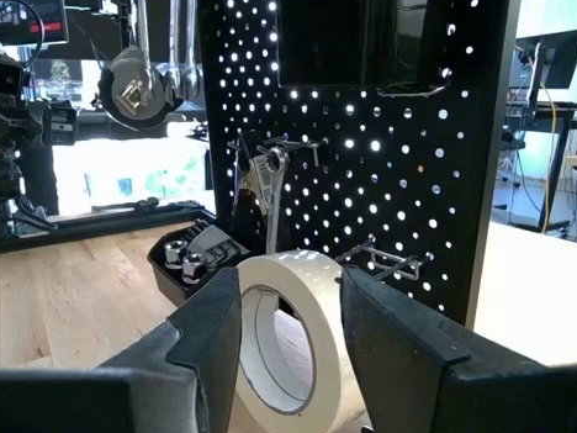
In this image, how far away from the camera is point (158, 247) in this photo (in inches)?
16.44

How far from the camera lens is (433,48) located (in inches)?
9.64

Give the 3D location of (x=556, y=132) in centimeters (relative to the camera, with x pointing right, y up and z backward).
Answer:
(189.5, 59.7, -298.5)

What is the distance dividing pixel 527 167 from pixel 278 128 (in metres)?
3.63

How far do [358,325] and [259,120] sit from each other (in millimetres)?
330

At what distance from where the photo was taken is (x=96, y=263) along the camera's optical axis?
0.58 m

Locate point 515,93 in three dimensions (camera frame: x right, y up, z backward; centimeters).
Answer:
(169.3, 92.5, -312.3)

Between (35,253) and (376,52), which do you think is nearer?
(376,52)

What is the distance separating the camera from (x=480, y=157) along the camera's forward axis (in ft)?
0.85

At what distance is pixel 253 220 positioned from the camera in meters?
0.42

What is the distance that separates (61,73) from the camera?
1.25 meters

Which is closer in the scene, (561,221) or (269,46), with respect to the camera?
(269,46)

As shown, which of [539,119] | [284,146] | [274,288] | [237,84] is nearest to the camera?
[274,288]

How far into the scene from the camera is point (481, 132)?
258 millimetres

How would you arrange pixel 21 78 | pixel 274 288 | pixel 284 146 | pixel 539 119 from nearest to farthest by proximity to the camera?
1. pixel 274 288
2. pixel 284 146
3. pixel 21 78
4. pixel 539 119

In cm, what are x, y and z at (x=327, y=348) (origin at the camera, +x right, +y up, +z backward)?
(2.0, -7.0, -21.5)

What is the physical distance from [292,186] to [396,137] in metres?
0.12

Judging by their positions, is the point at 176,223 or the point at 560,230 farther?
the point at 560,230

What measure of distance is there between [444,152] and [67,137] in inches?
20.02

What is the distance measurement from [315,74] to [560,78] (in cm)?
345.0

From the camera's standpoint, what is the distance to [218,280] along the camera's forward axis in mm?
94

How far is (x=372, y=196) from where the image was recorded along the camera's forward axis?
32.3 cm

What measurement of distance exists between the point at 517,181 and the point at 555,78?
86.2 centimetres
